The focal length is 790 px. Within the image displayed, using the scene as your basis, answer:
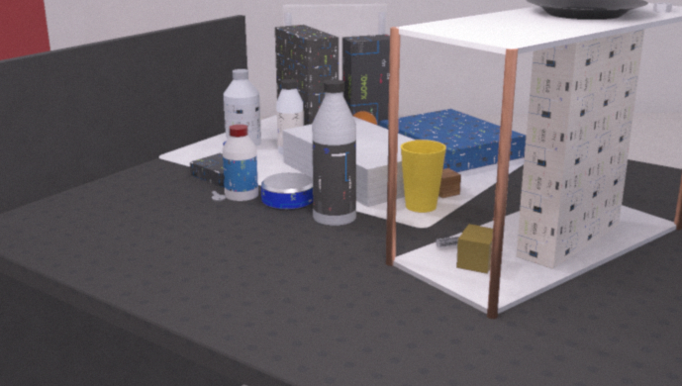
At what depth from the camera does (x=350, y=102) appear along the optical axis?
5.129 ft

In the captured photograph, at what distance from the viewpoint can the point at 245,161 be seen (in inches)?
48.53

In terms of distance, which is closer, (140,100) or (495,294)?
(495,294)

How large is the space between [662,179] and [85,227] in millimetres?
941

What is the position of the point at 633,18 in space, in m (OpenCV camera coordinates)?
(0.361, -0.216, 0.979)

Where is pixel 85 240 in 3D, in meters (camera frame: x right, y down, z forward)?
(-0.365, 0.067, 1.114)

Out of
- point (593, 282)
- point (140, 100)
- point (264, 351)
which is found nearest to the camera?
point (264, 351)

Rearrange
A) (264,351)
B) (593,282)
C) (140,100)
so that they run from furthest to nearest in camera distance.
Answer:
(140,100) > (593,282) > (264,351)

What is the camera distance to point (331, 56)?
1444 millimetres

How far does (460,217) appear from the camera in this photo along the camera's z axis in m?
1.189

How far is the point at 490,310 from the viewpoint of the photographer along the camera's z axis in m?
0.907

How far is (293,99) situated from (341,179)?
1.123ft

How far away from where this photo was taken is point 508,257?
3.425 feet

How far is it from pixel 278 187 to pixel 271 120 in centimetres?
50.3

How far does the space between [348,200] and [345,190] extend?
1.8cm

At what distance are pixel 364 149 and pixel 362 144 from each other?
3.2 centimetres

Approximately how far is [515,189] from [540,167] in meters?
0.316

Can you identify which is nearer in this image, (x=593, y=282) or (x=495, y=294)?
(x=495, y=294)

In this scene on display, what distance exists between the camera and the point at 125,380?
180.1cm

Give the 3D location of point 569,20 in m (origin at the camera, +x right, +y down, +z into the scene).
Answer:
(0.280, -0.212, 0.969)

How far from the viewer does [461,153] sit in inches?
53.66

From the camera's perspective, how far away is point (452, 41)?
864 mm

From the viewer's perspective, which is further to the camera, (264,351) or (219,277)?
(219,277)
